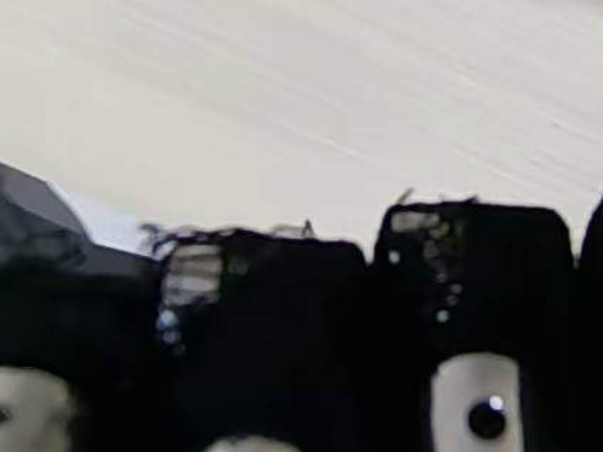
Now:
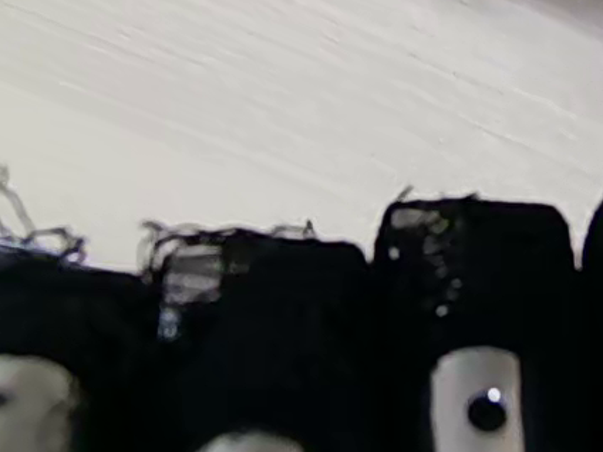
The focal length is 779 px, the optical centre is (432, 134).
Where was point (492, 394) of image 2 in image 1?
moved
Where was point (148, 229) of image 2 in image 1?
hidden
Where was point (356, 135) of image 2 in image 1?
out of view
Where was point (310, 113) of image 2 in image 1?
out of view
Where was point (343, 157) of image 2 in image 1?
out of view
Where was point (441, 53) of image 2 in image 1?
out of view
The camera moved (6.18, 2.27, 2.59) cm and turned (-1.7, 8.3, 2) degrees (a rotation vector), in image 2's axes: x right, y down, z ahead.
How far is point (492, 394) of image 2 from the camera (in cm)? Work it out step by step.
Match in image 1: it moved, so can't triangulate
Estimated depth ≈ 7.7 cm
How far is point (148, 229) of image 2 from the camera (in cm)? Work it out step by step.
Match in image 1: hidden, so can't triangulate
Estimated depth ≈ 28.7 cm
